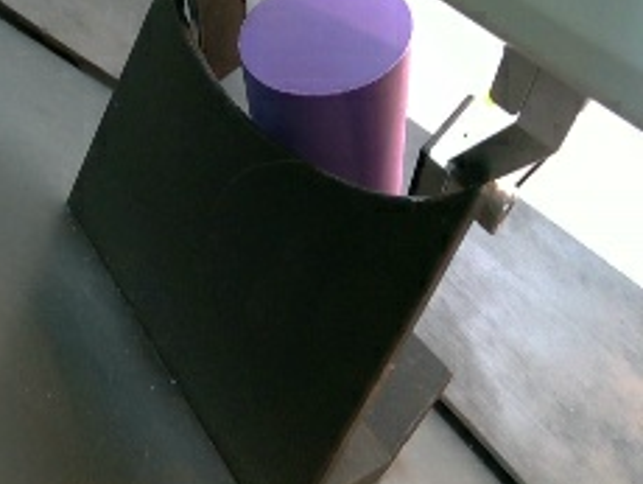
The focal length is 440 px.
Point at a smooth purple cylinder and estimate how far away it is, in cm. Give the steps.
Pixel: (325, 60)
Edges: (244, 76), (406, 87)
Span in pixels = √((406 - 244)² + (87 - 76)²) = 162 px
Physical span ≈ 4.4 cm
Distance from the camera = focal length × physical span / span in pixels = 440 × 4.4 / 162 = 12.0 cm
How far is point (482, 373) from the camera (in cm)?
30.4
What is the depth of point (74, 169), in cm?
19.0
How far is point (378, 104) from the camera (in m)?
0.11
